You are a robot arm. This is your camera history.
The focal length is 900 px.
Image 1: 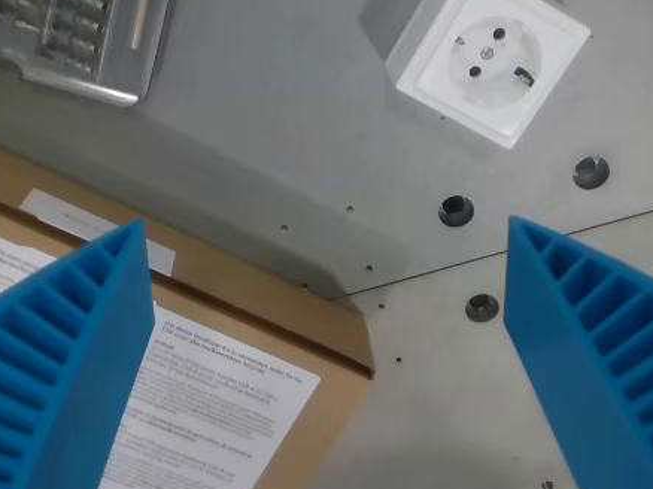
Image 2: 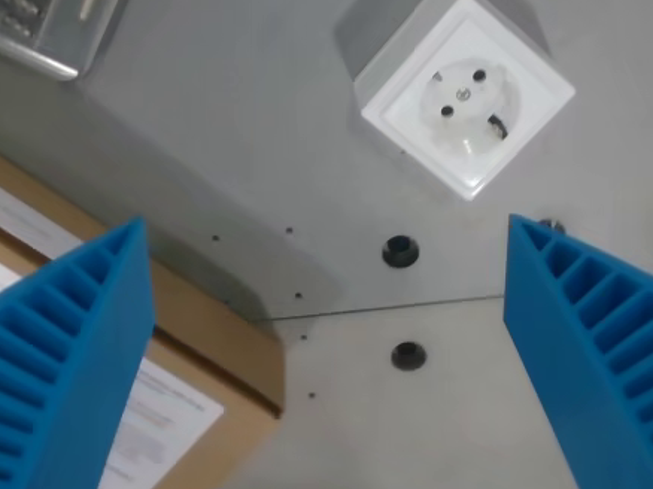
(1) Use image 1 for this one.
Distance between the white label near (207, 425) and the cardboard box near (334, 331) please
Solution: About 79 millimeters, straight-line.
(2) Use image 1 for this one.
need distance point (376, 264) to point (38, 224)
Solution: Just about 175 millimeters.
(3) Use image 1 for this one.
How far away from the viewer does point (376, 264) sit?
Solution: The camera is 483 millimeters from point (376, 264).
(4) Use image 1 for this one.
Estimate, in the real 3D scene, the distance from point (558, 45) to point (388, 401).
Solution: About 233 millimeters, straight-line.
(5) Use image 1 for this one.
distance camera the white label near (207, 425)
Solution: The depth is 455 millimeters.
